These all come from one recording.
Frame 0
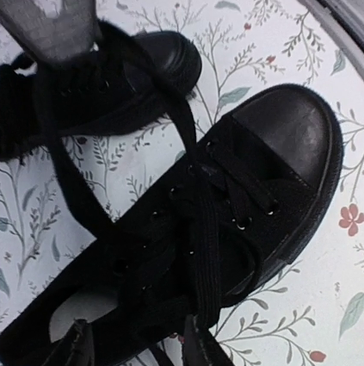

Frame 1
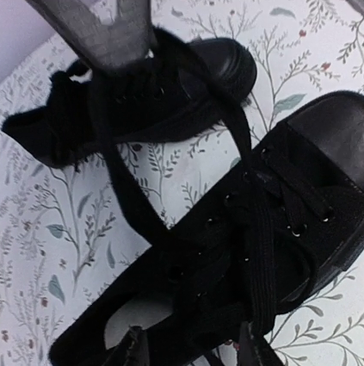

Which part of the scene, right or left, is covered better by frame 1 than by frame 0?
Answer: left
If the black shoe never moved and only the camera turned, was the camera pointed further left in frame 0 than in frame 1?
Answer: no
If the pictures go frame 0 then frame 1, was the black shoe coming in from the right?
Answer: no
